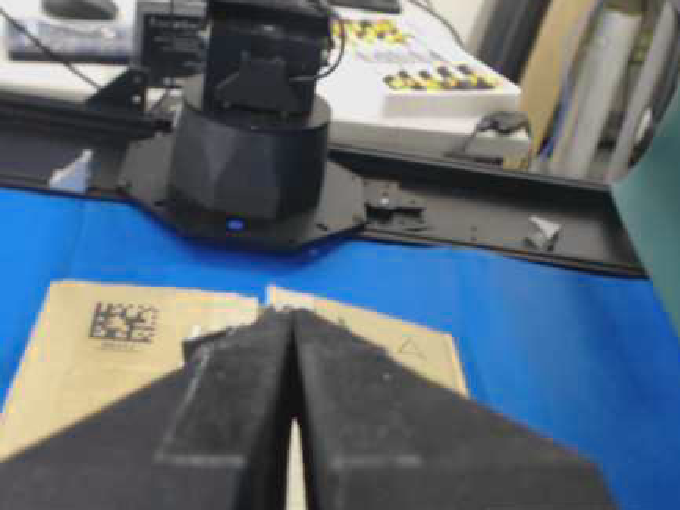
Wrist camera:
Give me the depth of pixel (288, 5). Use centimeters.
The estimated depth of pixel (288, 5) from the camera is 71.4 centimetres.

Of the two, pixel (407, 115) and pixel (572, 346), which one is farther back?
For pixel (407, 115) versus pixel (572, 346), the deeper object is pixel (407, 115).

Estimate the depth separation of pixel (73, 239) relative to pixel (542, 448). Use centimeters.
Seen from the camera, pixel (73, 239) lies further off than pixel (542, 448) by about 66.2 centimetres.

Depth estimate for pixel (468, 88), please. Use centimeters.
Pixel (468, 88) appears at a camera distance of 123.8 centimetres.

